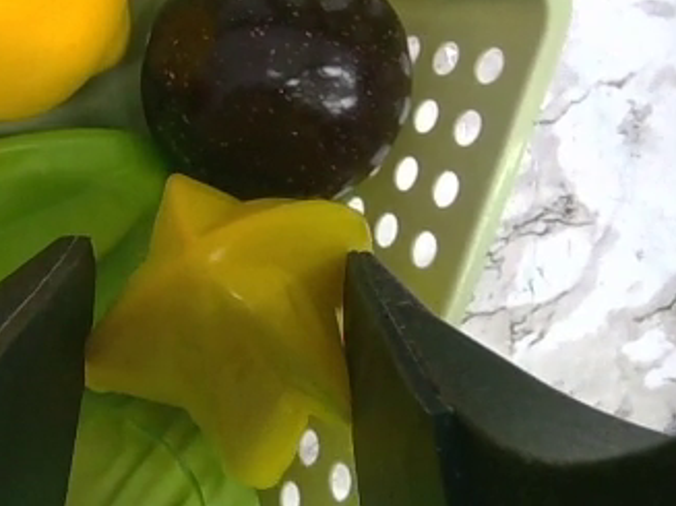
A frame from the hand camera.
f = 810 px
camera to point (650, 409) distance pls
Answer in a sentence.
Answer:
Point (650, 409) has a depth from the camera of 35.9 centimetres.
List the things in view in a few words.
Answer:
Star-shaped yellow fruit, dark speckled round fruit, yellow item, green items, green basket, gripper jaws, marbled surface
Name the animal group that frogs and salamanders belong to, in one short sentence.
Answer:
Frogs and salamanders are amphibians.
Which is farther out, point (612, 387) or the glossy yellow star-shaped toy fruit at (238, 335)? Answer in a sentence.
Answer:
Between point (612, 387) and the glossy yellow star-shaped toy fruit at (238, 335), the greater distance from the camera belongs to point (612, 387).
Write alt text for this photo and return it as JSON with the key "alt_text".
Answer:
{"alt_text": "Dark gripper jaws around a yellow star-shaped fruit in a green basket with other fruit-like items"}
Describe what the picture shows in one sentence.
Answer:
Two dark gripper jaws are positioned on either side of a glossy yellow star-shaped fruit in a green perforated basket, with a dark speckled round fruit and other yellow and green items nearby.
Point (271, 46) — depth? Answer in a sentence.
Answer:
Along the camera's viewing axis, point (271, 46) is 16.7 centimetres out.
